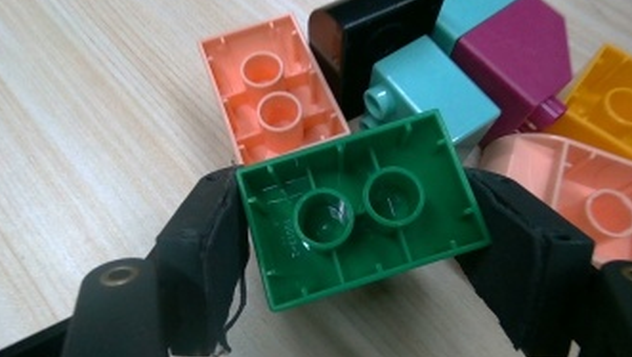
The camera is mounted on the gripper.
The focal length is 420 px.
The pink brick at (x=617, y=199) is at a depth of 0.11 meters.
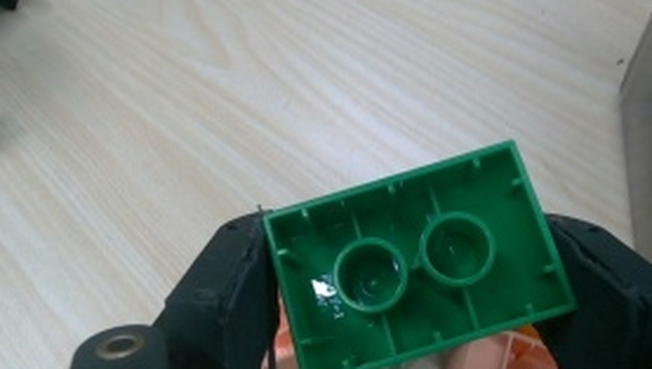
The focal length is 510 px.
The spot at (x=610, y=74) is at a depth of 0.25 meters.
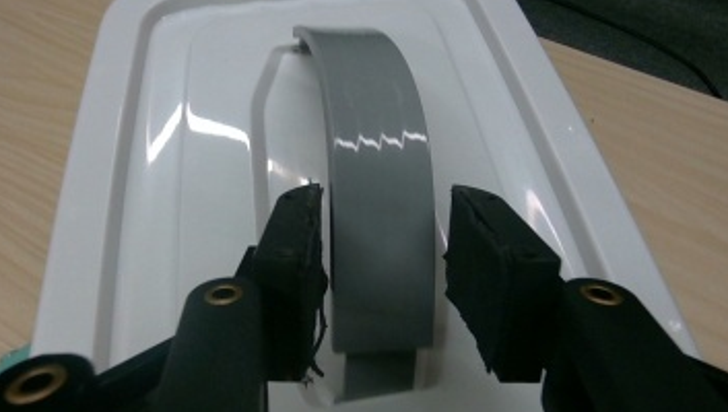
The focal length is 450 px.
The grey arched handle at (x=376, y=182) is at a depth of 0.11 meters.
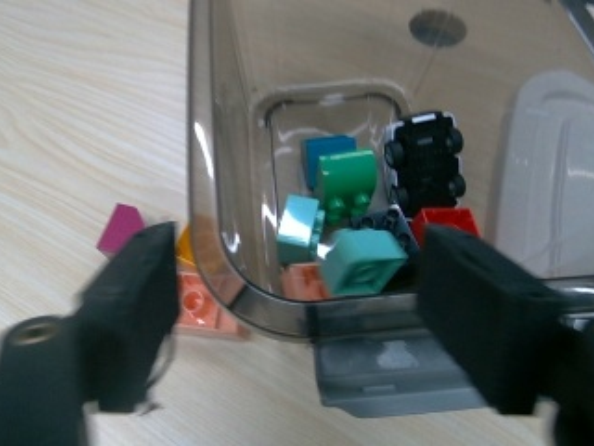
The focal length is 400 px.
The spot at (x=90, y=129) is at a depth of 0.31 meters.
